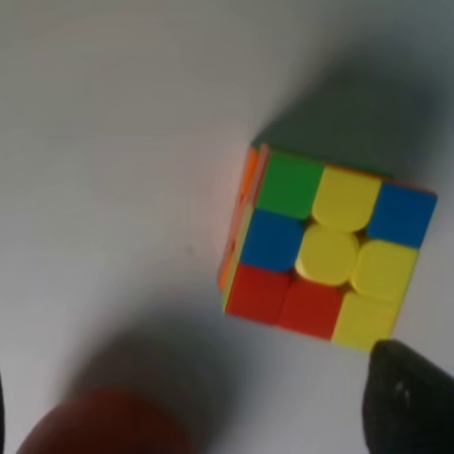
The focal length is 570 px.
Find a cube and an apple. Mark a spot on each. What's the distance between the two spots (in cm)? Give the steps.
Cube: pixel (326, 250), depth ≈ 19.4 cm
Apple: pixel (105, 430), depth ≈ 20.6 cm
Offset across the image ≈ 10.0 cm
Depth offset = 20.6 - 19.4 = 1.2 cm
Distance = √(offset across the image² + depth offset²) = √(10.0² + 1.2²) = 10.1 cm
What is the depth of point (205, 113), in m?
0.243
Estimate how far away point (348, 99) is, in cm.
23.8
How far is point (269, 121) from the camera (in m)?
0.242
